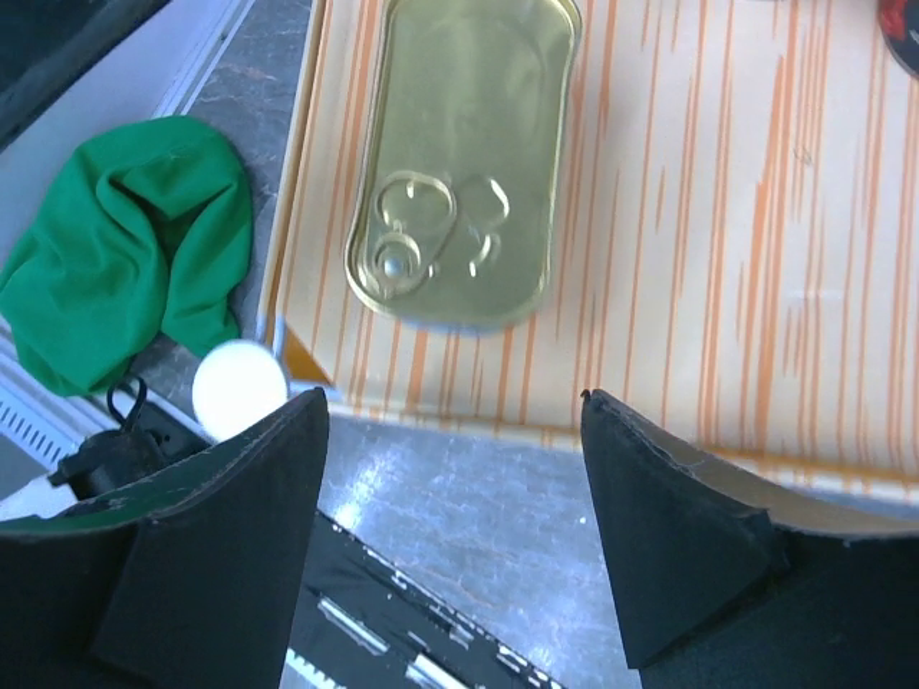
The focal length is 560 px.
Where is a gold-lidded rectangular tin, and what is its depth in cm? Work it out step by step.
Position in the image: (460, 158)
Opposite edges: (367, 147), (557, 172)
Size in pixels = √((557 − 367)² + (172 − 147)²) = 192 px
Actual size ≈ 5.2 cm
Distance = focal length × actual size / size in pixels = 560 × 5.2 / 192 = 15.2 cm
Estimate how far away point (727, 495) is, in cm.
8.1
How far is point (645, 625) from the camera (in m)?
0.100
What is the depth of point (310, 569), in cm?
50.5
